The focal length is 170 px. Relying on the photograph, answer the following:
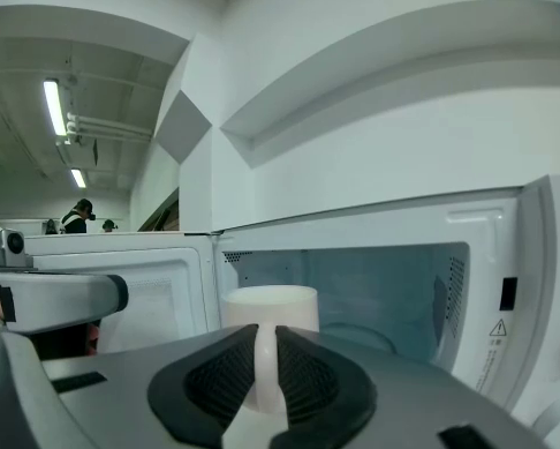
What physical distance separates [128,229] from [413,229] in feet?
20.36

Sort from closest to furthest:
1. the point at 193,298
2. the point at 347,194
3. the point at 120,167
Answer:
the point at 193,298 → the point at 347,194 → the point at 120,167

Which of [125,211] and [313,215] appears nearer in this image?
[313,215]

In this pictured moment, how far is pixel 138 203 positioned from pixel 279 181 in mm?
3376

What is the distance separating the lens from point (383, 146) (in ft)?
1.39

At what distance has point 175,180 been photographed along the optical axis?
1173mm

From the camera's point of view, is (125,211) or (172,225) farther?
(125,211)

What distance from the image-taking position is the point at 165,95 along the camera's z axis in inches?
31.28

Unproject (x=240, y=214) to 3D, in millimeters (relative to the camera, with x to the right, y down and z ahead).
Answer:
(-161, -44, 693)

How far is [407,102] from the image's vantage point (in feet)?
1.22

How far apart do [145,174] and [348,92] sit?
2.97 meters

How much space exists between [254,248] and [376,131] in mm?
480

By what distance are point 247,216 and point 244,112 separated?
0.41 m

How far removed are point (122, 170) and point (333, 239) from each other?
17.908 ft

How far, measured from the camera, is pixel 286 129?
2.129ft

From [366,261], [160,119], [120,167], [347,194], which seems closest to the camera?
[366,261]

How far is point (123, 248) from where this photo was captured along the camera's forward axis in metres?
0.17

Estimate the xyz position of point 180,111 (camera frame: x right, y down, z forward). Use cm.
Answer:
(-43.0, -50.9, 63.5)

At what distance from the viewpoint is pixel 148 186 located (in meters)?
2.07

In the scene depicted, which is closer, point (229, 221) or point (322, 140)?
point (322, 140)

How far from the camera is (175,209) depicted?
152.4 centimetres

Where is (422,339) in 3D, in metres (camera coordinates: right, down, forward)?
(0.304, 0.233, 0.261)

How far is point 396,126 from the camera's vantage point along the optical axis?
1.304 ft
